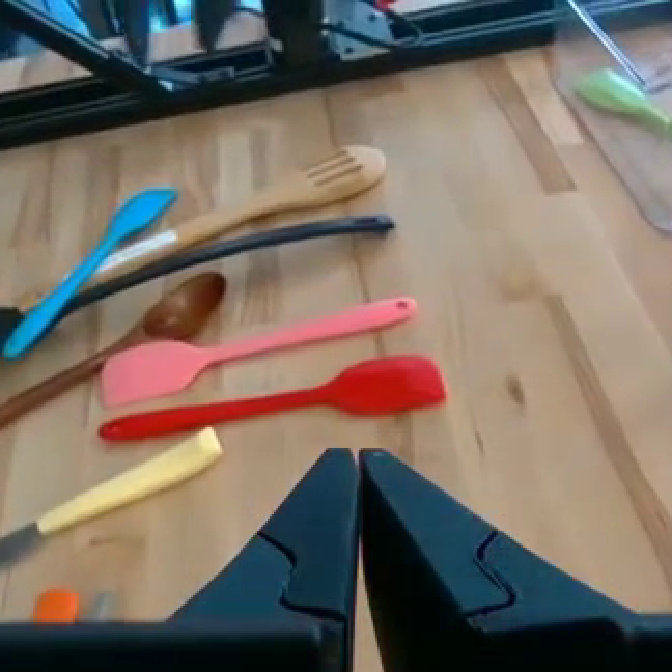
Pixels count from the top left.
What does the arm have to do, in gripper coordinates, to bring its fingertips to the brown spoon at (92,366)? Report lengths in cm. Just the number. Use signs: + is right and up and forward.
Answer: -15.0, -9.8, 32.1
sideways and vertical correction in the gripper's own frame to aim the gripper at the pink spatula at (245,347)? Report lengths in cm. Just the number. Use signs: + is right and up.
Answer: -4.9, -8.4
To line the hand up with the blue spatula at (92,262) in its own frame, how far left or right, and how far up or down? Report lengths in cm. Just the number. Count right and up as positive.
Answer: -16.5, -4.3
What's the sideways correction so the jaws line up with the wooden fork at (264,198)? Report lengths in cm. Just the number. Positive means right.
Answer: -4.2
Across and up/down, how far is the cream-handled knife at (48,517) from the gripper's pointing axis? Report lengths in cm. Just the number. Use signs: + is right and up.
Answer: -15.3, -15.3
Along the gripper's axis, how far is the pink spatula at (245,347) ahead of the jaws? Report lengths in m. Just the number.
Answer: 0.318
